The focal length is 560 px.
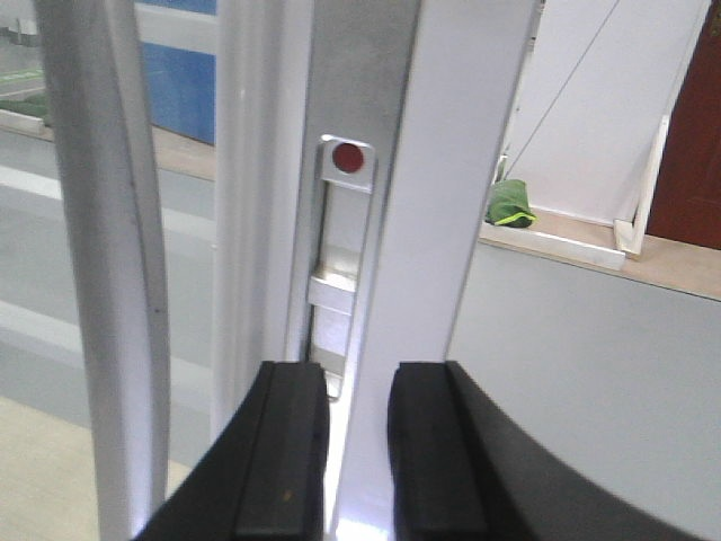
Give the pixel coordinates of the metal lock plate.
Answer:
[339, 272]

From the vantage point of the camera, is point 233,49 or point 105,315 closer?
point 233,49

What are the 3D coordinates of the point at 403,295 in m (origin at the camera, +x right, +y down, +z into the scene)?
(0.018, 0.018, 0.238)

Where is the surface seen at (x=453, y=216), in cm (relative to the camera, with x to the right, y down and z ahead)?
(3.7, -1.5, 22.9)

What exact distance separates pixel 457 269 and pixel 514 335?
168.3cm

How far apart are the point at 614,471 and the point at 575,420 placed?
0.168 meters

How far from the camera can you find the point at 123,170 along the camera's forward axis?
10.21 inches

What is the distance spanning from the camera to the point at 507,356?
5.619 ft

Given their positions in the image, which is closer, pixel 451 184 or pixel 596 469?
pixel 451 184

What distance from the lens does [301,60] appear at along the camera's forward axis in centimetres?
23.1

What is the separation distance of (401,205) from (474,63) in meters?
0.064

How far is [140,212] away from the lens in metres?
0.268

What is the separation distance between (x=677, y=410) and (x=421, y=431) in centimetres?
177.4

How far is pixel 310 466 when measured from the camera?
0.270 feet

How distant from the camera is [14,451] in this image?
46.66 inches

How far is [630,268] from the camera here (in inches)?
94.51

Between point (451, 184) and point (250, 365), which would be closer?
point (451, 184)

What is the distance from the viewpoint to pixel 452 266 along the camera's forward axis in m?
0.228
